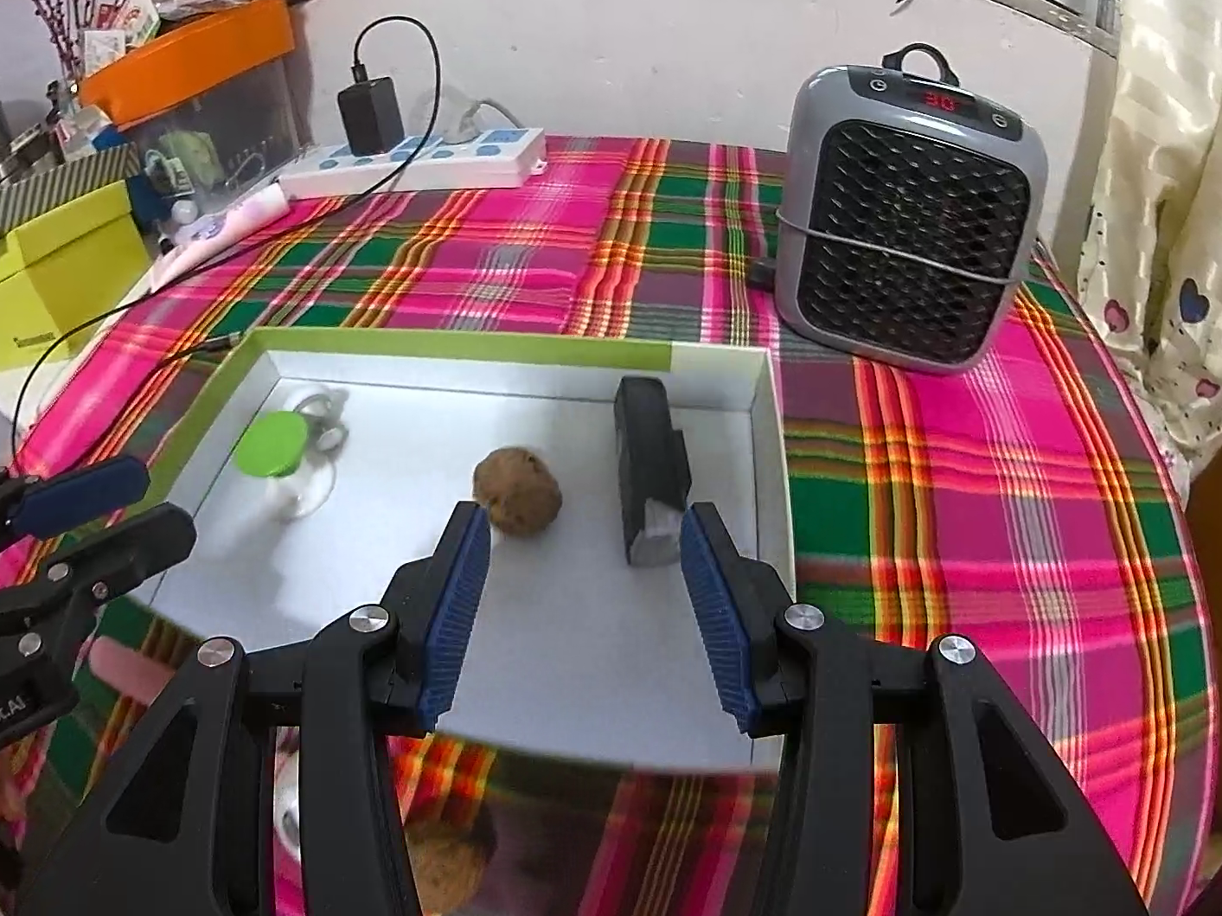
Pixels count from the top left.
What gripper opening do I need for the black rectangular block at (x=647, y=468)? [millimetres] ~24 mm.
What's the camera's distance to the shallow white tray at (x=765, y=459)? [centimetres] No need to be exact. ~18 cm.
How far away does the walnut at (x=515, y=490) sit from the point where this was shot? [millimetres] ~167 mm.
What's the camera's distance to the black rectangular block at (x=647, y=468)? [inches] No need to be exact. ~7 in.
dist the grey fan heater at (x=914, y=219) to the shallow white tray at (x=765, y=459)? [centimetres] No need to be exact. ~11 cm.
